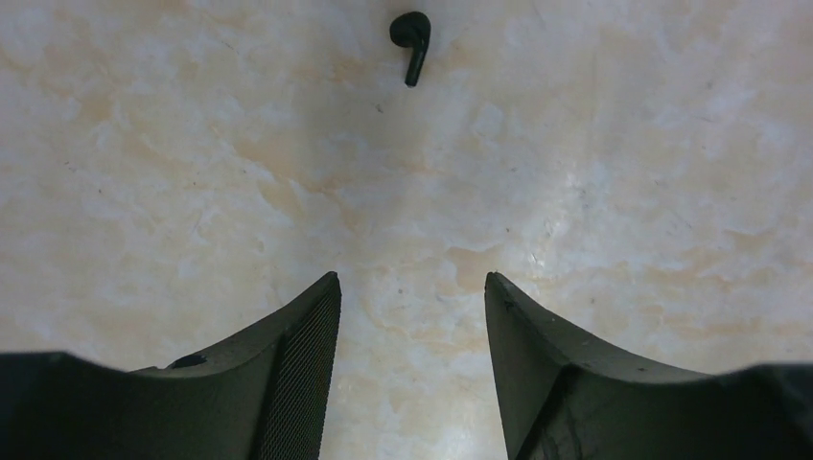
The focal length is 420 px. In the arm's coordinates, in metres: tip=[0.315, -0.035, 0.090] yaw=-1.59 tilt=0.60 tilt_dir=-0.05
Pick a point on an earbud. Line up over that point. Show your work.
Earbud: at (410, 28)
Where the gripper would land: (410, 228)
Error right in the image ≈ 0.000 m
Error up in the image ≈ 0.096 m
Image right, in the arm's axes = (cos(yaw), sin(yaw)) = (cos(-1.59), sin(-1.59)) = (-0.019, -1.000)
Image up, in the arm's axes = (-sin(yaw), cos(yaw)) = (1.000, -0.019)
Move = error right × image right + error up × image up = 0.000 × (-0.019, -1.000) + 0.096 × (1.000, -0.019) = (0.096, -0.002) m
Goal = tip + move = (0.315, -0.035) + (0.096, -0.002) = (0.411, -0.037) m
Length of the move = √(0.096² + (-0.002)²) = 0.096 m
Already lined up (within 0.02 m)? 0.096 ≥ 0.02, so no
